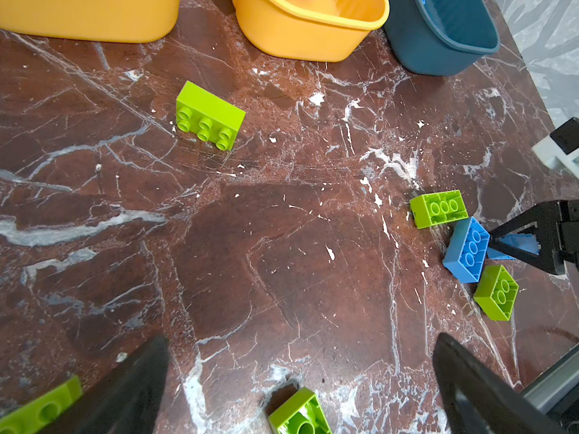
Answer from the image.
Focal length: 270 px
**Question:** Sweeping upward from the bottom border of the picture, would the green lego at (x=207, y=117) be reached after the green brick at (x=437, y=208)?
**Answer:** Yes

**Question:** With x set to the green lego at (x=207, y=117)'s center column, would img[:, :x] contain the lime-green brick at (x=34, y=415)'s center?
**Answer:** Yes

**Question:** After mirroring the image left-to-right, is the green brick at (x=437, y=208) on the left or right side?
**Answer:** Left

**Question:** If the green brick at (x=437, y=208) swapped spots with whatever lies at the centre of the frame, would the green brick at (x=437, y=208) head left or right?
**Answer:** Left

